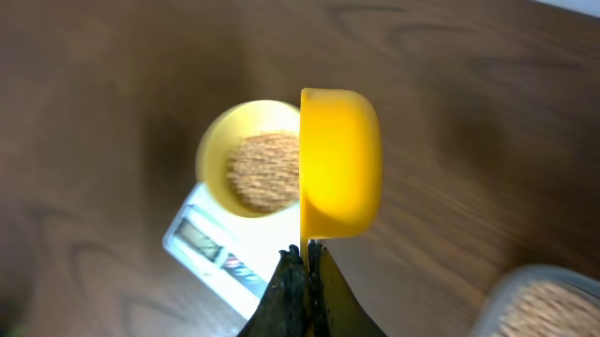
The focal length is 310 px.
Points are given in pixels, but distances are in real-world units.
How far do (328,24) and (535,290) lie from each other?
37.7 cm

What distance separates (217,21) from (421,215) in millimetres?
405

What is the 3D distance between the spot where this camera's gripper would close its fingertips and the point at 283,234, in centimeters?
23.6

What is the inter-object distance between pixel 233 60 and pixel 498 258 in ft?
1.33

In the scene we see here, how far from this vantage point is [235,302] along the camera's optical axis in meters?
0.33

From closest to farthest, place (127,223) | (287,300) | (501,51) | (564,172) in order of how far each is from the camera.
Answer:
(287,300) → (564,172) → (501,51) → (127,223)

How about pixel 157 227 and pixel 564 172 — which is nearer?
pixel 564 172

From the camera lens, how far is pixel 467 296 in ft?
0.97

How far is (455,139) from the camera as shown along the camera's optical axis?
34.0cm

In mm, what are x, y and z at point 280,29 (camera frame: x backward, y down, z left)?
(-437, -198, 24)

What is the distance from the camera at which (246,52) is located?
43.9cm

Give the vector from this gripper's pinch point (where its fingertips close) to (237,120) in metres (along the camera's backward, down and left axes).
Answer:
(-0.227, -0.084, 0.063)

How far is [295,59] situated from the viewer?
417 mm

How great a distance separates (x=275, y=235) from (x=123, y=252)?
0.705 ft

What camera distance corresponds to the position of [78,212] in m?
0.43

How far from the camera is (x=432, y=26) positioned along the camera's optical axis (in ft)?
1.26

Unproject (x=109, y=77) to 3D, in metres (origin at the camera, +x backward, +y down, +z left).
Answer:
(-0.487, -0.145, 0.303)

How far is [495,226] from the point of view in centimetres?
30.7

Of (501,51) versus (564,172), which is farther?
(501,51)

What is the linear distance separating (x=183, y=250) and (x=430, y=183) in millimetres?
293

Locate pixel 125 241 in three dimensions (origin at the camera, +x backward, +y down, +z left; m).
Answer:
(-0.396, 0.099, 0.226)

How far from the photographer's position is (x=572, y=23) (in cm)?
34.7

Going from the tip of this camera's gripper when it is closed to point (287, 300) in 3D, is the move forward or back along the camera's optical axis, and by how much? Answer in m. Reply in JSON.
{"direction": "back", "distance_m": 0.030}

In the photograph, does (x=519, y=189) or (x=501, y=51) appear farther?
(x=501, y=51)

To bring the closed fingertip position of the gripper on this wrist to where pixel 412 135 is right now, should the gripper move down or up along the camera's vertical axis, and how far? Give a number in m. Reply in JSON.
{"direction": "up", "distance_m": 0.072}

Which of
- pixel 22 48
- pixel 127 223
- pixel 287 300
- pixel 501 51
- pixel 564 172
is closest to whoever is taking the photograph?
pixel 287 300

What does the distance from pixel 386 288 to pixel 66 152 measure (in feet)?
1.62
